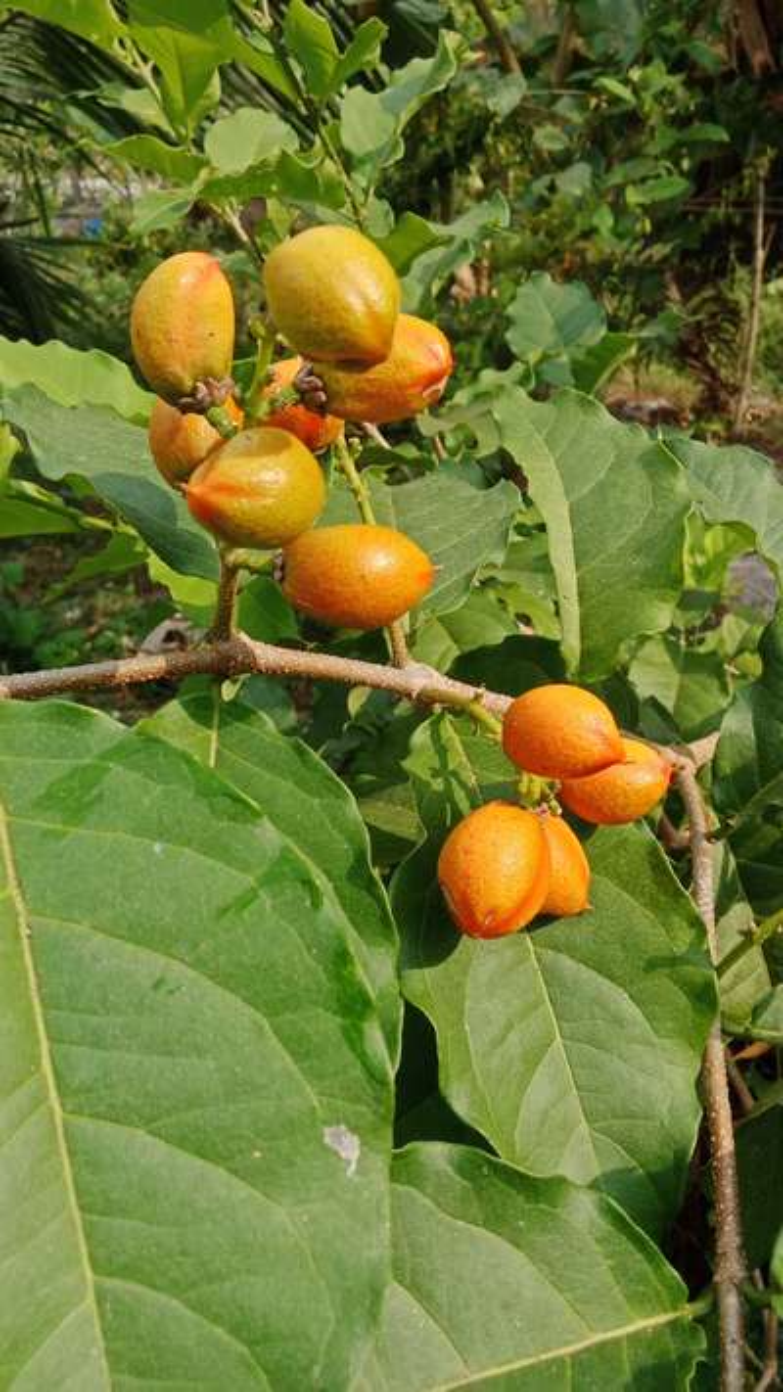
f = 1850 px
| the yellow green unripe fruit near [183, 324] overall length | 2.4cm |
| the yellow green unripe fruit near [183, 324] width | 1.6cm |
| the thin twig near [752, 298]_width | 0.7cm |
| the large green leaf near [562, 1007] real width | 5.2cm |
